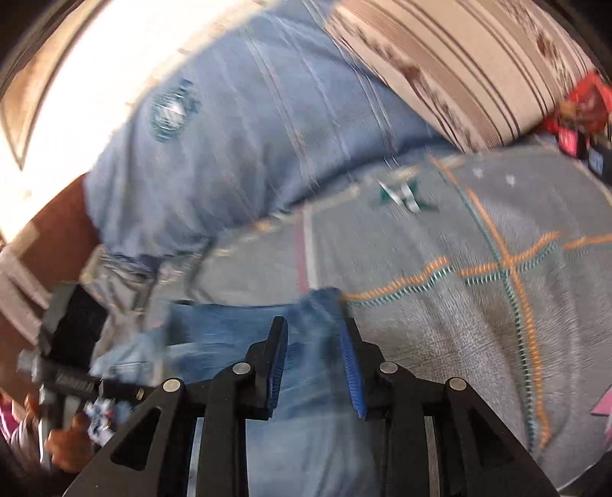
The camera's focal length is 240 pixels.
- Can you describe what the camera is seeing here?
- A black two-fingered gripper points toward blue denim-like fabric lying on a bed. The bed has a grayish cover with orange and green stitching, with a blue pillow and a striped pillow at the back. At the left edge, part of a hand is visible beside a dark device.
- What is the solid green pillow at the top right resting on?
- It's not solid green; it's beige with brown stripes.
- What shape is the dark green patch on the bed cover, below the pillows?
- It is shaped like a star.
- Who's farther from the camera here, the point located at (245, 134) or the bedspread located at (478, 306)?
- The point located at (245, 134).
